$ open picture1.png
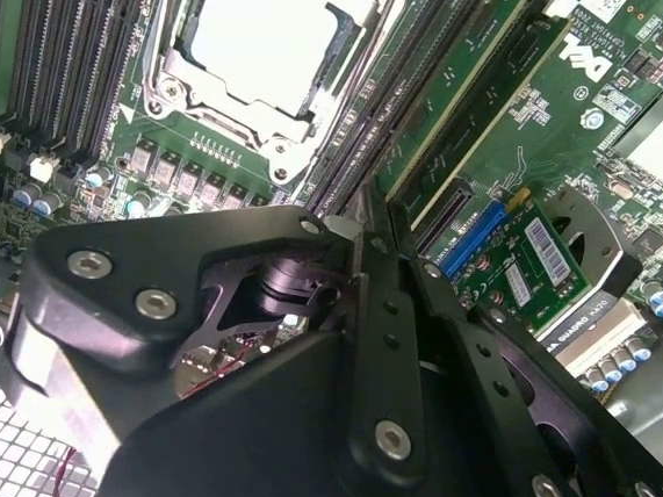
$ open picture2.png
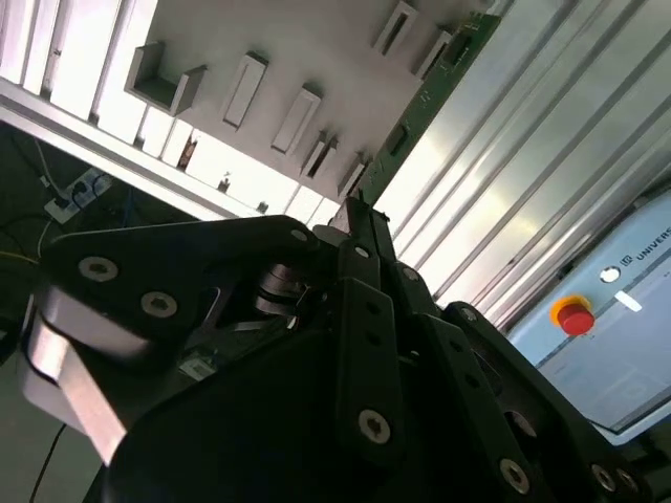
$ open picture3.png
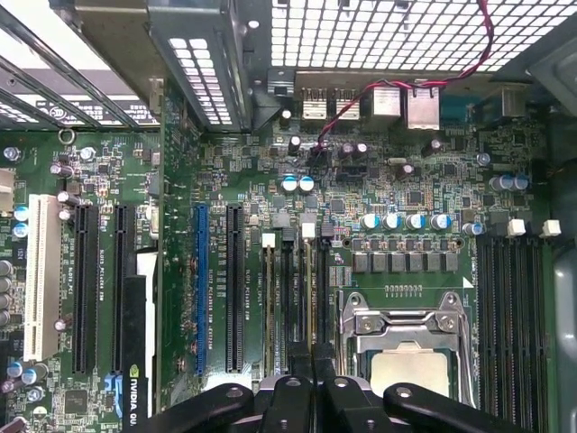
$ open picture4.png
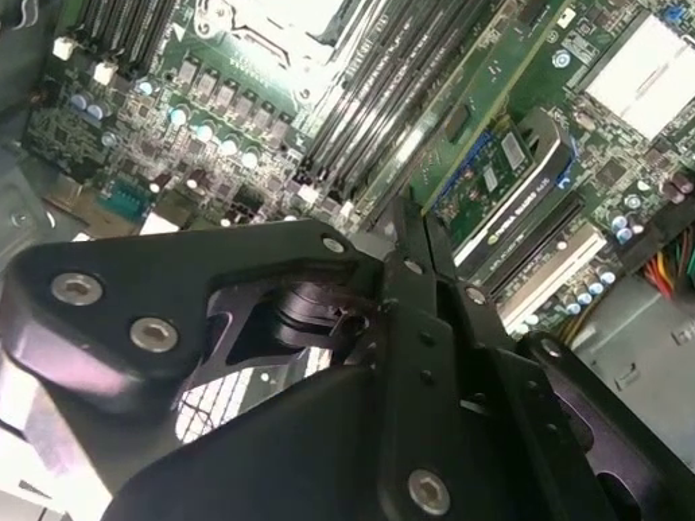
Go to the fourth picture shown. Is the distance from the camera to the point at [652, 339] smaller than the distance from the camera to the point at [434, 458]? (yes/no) no
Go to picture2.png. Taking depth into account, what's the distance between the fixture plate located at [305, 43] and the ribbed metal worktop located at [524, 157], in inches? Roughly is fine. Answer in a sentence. The actual distance between the fixture plate located at [305, 43] and the ribbed metal worktop located at [524, 157] is close to 8 in.
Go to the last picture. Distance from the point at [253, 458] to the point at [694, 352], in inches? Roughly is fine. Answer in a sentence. Measured in 3D, the distance from the point at [694, 352] to the point at [253, 458] is 10 in.
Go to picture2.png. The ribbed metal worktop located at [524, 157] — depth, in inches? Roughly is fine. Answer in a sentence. From where the picture was taken, the ribbed metal worktop located at [524, 157] is about 14 in away.
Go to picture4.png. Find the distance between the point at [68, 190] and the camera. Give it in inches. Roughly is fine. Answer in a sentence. The distance between the camera and the point at [68, 190] comes out to 11 in.
